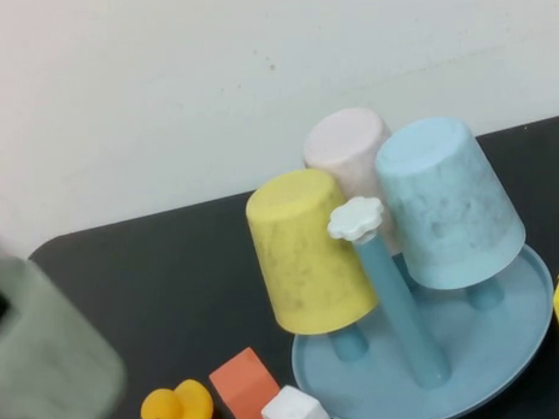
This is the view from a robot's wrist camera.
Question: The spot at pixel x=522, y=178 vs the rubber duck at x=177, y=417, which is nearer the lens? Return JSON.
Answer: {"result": "rubber duck at x=177, y=417"}

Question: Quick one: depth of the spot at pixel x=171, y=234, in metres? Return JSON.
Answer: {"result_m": 0.725}

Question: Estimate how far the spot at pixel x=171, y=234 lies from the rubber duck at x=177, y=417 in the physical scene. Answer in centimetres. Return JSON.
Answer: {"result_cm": 28.7}

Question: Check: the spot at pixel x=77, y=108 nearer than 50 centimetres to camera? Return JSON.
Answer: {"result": false}

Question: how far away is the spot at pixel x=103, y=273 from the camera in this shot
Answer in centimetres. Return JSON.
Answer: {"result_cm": 72.3}

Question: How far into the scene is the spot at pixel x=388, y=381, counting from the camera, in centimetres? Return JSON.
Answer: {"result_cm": 42.9}

